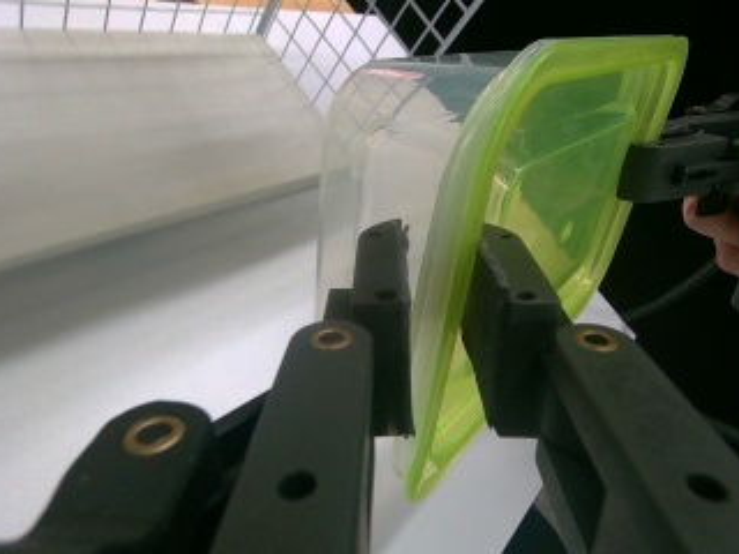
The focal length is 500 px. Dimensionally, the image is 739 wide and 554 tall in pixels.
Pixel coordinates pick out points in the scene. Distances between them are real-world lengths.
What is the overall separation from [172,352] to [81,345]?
1.69 inches

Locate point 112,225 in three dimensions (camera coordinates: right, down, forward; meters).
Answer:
(-0.143, -0.029, 0.288)

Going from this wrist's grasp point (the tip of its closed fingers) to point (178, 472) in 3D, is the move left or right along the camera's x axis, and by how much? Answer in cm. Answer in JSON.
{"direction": "left", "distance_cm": 3.2}

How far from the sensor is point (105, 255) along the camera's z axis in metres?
0.29

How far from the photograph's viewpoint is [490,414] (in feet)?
0.29

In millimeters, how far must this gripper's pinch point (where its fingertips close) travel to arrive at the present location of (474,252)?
12

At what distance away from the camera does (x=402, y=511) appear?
30.1cm

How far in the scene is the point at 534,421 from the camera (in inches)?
3.41

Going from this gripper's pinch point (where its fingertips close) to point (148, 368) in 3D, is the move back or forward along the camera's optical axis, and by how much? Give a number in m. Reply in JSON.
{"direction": "forward", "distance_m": 0.165}

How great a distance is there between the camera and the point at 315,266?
368mm

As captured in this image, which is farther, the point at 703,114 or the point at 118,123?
the point at 118,123

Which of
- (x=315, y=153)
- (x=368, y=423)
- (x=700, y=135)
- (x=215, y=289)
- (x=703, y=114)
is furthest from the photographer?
(x=315, y=153)

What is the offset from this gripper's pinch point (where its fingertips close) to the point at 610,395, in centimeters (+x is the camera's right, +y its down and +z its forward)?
(1.9, 2.0, -4.5)

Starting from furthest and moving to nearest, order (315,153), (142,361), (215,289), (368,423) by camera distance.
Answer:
(315,153)
(215,289)
(142,361)
(368,423)

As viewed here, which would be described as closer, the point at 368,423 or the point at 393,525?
the point at 368,423

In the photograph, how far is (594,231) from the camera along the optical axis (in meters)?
0.21

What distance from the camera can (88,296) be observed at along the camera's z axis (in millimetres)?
276

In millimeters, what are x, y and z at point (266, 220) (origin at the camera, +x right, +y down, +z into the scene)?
(-73, -41, 366)

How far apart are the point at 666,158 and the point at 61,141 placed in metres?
0.31

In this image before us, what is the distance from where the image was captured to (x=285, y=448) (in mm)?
56

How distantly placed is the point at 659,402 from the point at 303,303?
0.30 metres

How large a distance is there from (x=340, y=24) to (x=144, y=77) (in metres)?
0.29

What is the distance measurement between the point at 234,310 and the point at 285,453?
0.27m

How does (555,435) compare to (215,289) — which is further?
(215,289)

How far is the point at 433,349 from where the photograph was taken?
10.6cm

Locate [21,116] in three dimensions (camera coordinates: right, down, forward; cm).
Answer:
(-19.6, -9.1, 29.5)

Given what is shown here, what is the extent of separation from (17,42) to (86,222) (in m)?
0.14
